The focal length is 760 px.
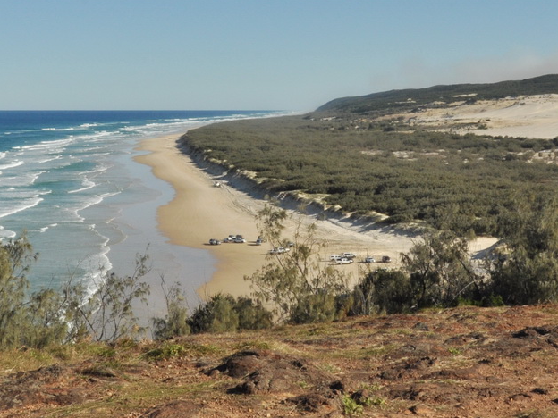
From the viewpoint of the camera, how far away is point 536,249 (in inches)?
704

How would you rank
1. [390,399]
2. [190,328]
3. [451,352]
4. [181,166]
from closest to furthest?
[390,399], [451,352], [190,328], [181,166]

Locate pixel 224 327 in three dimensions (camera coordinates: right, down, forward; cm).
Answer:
(-121, 260, 1701)

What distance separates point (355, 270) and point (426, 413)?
20733mm

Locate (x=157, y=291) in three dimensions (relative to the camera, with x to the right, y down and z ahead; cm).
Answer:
(-431, 293, 2749)

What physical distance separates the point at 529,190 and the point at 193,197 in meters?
22.4

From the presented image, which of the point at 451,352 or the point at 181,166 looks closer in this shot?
the point at 451,352

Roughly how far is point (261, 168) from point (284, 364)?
180 feet

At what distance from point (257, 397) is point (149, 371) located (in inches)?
70.6

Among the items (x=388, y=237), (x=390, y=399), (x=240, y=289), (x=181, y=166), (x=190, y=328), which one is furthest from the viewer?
(x=181, y=166)

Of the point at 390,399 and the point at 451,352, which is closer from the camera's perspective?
the point at 390,399

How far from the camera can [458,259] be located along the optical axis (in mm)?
18366

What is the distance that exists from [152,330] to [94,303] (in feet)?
5.72

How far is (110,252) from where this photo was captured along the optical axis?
3373 centimetres

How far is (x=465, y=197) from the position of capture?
40.7 metres

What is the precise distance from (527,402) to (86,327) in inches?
490

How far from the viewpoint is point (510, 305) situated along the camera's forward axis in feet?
55.1

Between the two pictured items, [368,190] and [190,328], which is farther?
[368,190]

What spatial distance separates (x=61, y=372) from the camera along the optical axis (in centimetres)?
907

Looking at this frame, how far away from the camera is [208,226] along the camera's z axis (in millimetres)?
41236

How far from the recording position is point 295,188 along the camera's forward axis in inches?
2038

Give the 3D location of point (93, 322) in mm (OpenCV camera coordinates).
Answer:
(-4886, 2993, 20401)

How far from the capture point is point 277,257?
3261cm
